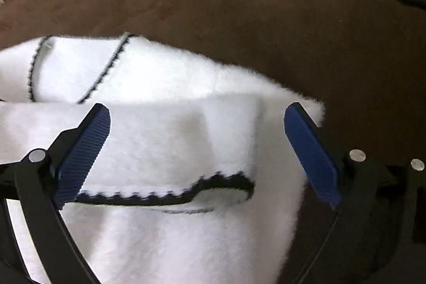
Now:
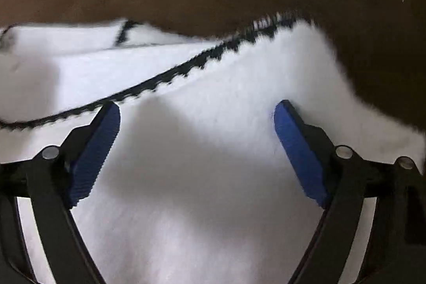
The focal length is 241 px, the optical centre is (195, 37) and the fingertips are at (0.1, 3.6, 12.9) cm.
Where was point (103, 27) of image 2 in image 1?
[114, 40]
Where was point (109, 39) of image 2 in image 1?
[112, 47]
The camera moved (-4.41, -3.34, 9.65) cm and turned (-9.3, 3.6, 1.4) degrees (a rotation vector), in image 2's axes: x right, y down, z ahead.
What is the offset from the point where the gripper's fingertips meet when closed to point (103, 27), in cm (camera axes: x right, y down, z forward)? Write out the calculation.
Same point in image 1: (114, 40)
Lens distortion: small
With the camera's turn undone = (114, 40) rotated by (9.3, -3.6, -1.4) degrees = (95, 2)
Parallax in y = 2 - 27 = -25 px
Pixels from centre = 2 - 37 = -35 px
Depth = (focal length * move down - pixels from centre * move ahead) / parallax = (241 * (-3.34) - (-35) * 9.65) / (-25) = (-804.94 - (-337.75)) / (-25) = -467.19 / (-25) = 18.7 cm
Right of the camera ~ -7.5 cm
Down from the camera ~ -0.8 cm
Offset = (right, down, depth) - fingertips = (-7.5, -0.8, 18.7) - (0.1, 3.6, 12.9) = (-7.6, -4.4, 5.8) cm
Between the fingers? no
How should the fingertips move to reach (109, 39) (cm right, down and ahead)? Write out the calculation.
Same point in image 1: (112, 47)
Lens distortion: small
With the camera's turn undone = (112, 47) rotated by (9.3, -3.6, -1.4) degrees = (94, 10)
Parallax in y = 10 - 39 = -29 px
Pixels from centre = 10 - 37 = -27 px
Depth = (focal length * move down - pixels from centre * move ahead) / parallax = (241 * (-3.34) - (-27) * 9.65) / (-29) = (-804.94 - (-260.55)) / (-29) = -544.39 / (-29) = 18.8 cm
Right of the camera ~ -7.1 cm
Down from the camera ~ 0.2 cm
Offset = (right, down, depth) - fingertips = (-7.1, 0.2, 18.8) - (0.1, 3.6, 12.9) = (-7.2, -3.4, 5.9) cm
Between the fingers? no
